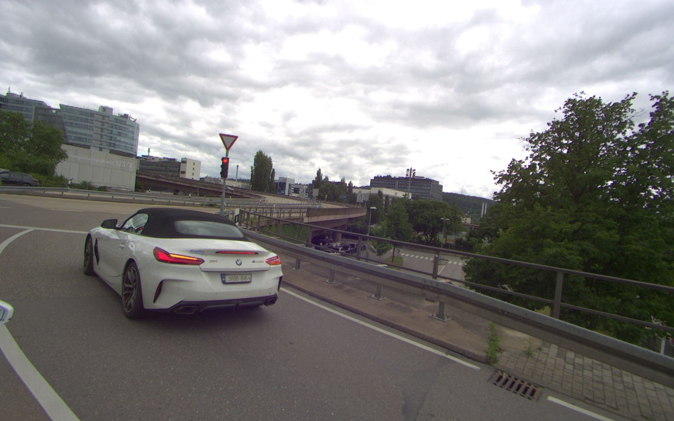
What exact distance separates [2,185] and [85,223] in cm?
1691

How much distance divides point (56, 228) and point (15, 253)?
4.80 m

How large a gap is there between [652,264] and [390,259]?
46160mm

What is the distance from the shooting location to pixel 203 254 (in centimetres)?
391

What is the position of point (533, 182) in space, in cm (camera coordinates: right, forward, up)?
(839, 1492, 153)

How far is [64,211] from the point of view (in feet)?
54.5

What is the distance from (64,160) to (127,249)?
89560 mm

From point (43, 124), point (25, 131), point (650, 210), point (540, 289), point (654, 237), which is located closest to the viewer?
point (654, 237)

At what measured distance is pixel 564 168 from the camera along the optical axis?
1501cm

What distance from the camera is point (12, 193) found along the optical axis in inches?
921

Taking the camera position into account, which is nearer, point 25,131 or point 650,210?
point 650,210

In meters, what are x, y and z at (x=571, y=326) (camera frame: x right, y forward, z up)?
(8.38, 12.46, -3.70)

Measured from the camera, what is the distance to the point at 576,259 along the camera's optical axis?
38.7ft

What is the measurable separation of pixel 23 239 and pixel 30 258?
2.51m

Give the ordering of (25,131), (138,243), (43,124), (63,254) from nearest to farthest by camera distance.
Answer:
(138,243) → (63,254) → (25,131) → (43,124)

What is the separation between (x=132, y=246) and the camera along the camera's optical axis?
14.6 feet

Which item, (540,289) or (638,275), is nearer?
(638,275)

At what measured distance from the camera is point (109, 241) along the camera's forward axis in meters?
5.05

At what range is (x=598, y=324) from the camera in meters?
12.0

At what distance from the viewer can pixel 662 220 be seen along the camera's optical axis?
587 inches

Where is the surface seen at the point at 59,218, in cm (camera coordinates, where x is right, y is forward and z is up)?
(-1080, 1340, 5)

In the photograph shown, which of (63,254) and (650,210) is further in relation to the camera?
(650,210)

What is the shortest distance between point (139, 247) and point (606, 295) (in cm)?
1658
